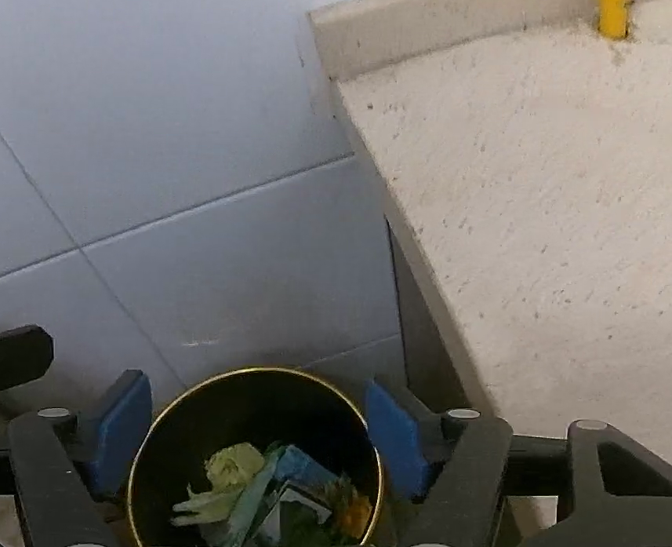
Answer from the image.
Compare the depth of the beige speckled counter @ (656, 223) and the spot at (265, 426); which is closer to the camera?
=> The beige speckled counter @ (656, 223)
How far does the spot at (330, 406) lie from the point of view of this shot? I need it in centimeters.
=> 52.9cm
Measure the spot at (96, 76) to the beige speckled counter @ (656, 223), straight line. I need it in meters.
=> 0.301m
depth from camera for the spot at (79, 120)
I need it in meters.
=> 0.319m
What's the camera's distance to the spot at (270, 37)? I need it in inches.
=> 12.5in
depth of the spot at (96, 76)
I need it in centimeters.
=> 30.2cm
